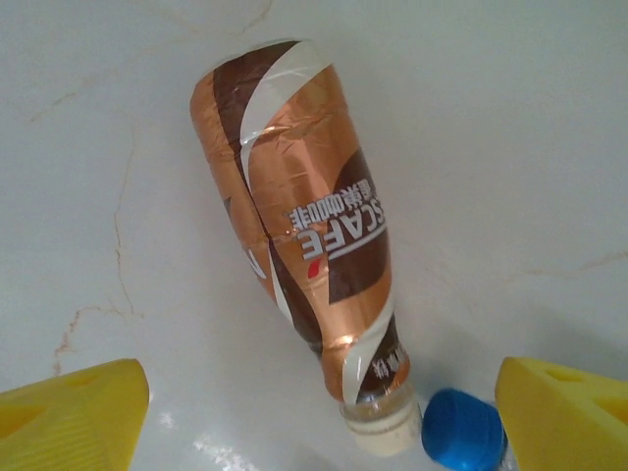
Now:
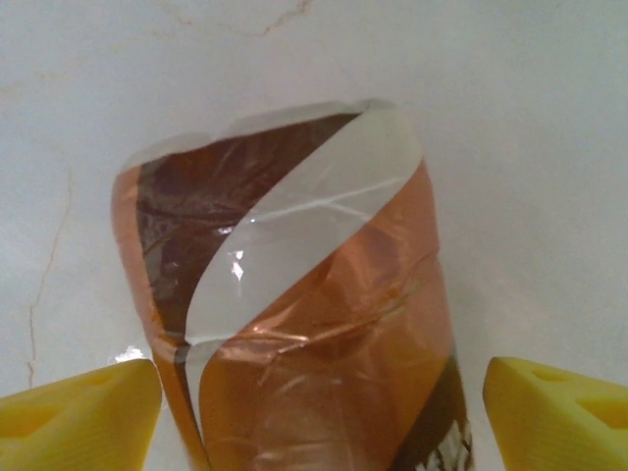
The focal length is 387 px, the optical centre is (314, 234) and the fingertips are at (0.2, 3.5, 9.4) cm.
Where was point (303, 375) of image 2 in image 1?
[293, 142]
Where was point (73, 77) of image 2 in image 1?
[130, 68]
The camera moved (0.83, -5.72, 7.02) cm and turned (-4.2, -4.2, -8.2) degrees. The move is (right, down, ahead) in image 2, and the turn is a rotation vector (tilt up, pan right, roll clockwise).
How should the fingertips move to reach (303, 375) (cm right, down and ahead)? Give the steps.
In image 1: (293, 142)
Lens distortion: small
With the camera's turn undone = (293, 142) rotated by (4.2, 4.2, 8.2) degrees = (337, 111)
Disparity in y = 111 - 375 = -264 px
Pixels from centre = 111 - 234 = -123 px
Depth = (focal length × move down - pixels from centre × move ahead) / disparity = (387 × (-5.72) - (-123) × 7.02) / (-264) = (-2213.64 - (-863.46)) / (-264) = -1350.18 / (-264) = 5.1 cm
Right of the camera = (x - centre x) × depth / focal length = (303 - 314) × 5.1 / 387 = -0.1 cm
Down from the camera = (y - centre y) × depth / focal length = (375 - 234) × 5.1 / 387 = 1.9 cm
From the fingertips = (right, down, depth) - fingertips = (-0.1, 1.9, 5.1) - (0.2, 3.5, 9.4) = (-0.3, -1.6, -4.3) cm
Would the fingertips close on that exact spot? no
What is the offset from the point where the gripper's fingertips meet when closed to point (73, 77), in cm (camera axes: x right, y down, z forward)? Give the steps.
In image 1: (130, 68)
Lens distortion: small
With the camera's turn undone = (130, 68) rotated by (4.2, 4.2, 8.2) degrees = (185, 16)
Disparity in x = 185 - 73 = 112 px
Pixels from centre = 185 - 314 = -129 px
Depth = (focal length × move right - pixels from centre × move ahead) / disparity = (387 × 0.83 - (-129) × 7.02) / 112 = (321.21 - (-905.58)) / 112 = 1226.79 / 112 = 11.0 cm
Right of the camera ≈ -7.0 cm
Down from the camera ≈ -4.5 cm
From the fingertips = (right, down, depth) - fingertips = (-7.0, -4.5, 11.0) - (0.2, 3.5, 9.4) = (-7.2, -8.0, 1.6) cm
Would the fingertips close on that exact spot? no
